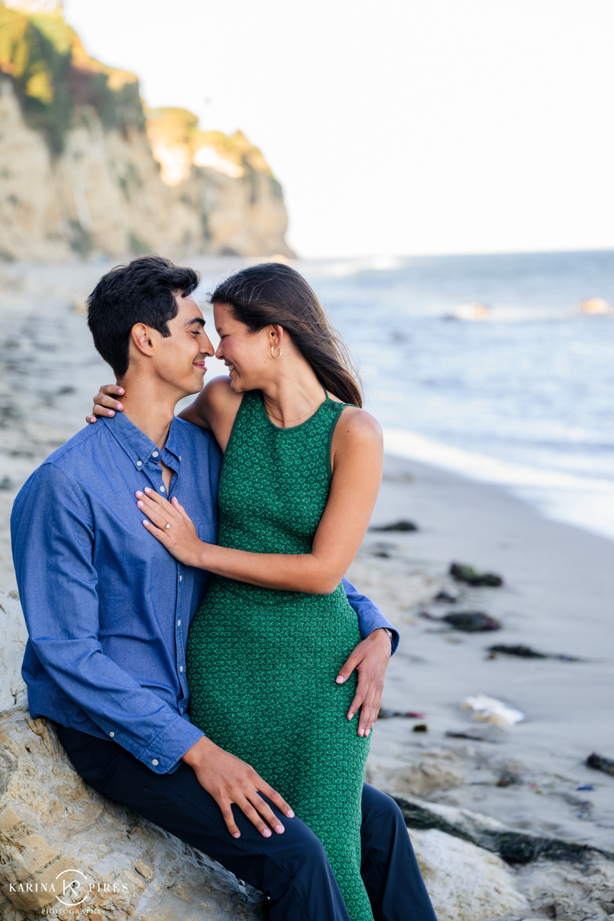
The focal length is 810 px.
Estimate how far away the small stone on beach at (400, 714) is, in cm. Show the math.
Opposite edges: (378, 714), (424, 714)
True size ≈ 23.8 cm
Size in pixels = 424 - 378 = 46 px
Depth = focal length * true size / size in pixels = 810 * 23.8 / 46 = 419.1 cm
